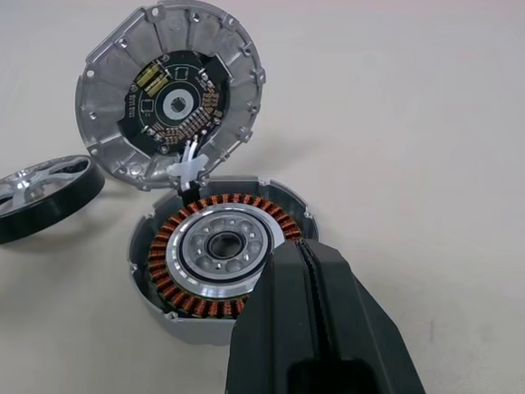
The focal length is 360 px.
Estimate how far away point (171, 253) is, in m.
0.169
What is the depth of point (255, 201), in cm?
18.3
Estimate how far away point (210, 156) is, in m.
0.197
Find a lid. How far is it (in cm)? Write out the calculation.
Position in the image: (171, 86)
Edge pixels: (94, 159), (245, 30)
Apparent size = sqrt((245 - 94)**2 + (159 - 30)**2) = 199 px
Physical size ~ 9.0 cm
Depth = focal length * physical size / apparent size = 360 * 9.0 / 199 = 16.3 cm
